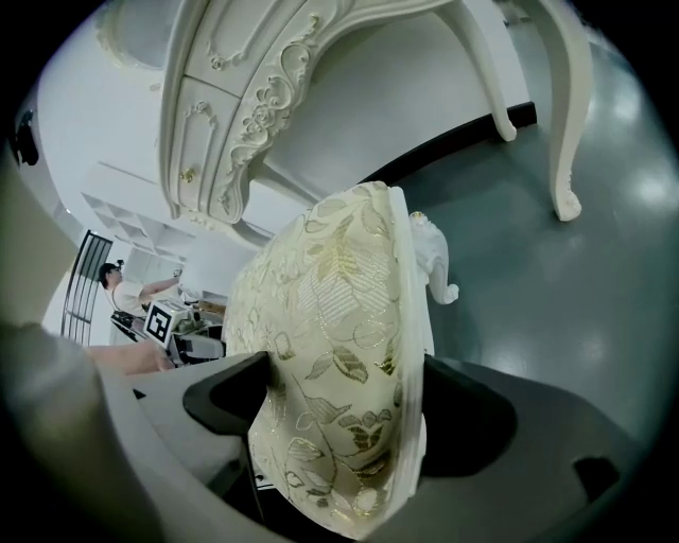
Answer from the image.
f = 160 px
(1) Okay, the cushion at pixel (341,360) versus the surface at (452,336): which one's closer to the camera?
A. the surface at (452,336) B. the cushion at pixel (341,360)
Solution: B
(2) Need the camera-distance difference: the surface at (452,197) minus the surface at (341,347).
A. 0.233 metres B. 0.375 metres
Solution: B
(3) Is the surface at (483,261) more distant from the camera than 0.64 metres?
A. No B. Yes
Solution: A
